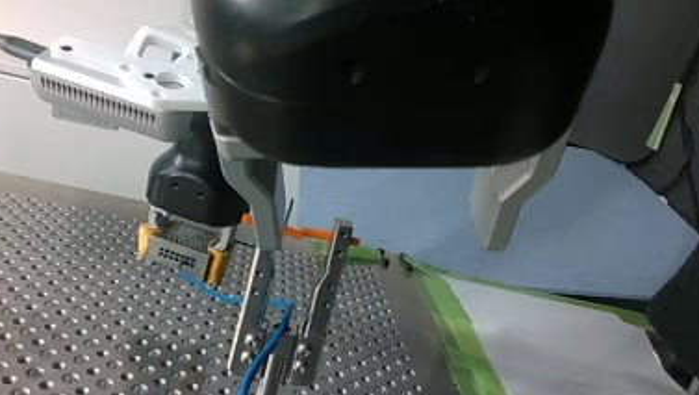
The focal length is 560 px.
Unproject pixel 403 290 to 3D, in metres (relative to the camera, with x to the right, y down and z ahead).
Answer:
(0.057, 0.098, 0.595)

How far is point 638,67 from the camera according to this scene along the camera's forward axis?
106.7 cm

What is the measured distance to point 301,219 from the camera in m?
0.799

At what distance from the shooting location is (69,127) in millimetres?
1042

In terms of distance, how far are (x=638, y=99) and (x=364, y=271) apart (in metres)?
0.753

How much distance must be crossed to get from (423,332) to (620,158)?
0.800 m

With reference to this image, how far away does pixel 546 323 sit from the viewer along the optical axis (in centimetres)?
62.6

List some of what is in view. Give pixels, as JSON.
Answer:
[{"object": "blue cable", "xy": [247, 381]}]

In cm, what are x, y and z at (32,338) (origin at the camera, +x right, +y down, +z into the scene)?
(-20.3, 9.0, 35.7)

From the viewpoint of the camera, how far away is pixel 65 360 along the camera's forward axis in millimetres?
345

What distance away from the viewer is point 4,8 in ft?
3.597

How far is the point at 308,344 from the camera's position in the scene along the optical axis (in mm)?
202

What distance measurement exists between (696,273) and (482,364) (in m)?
0.380

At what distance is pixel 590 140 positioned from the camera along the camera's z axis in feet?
3.781

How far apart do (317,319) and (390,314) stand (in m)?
0.339

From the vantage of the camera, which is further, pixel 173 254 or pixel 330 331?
pixel 330 331

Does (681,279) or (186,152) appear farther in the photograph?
(681,279)

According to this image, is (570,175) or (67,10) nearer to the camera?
(570,175)
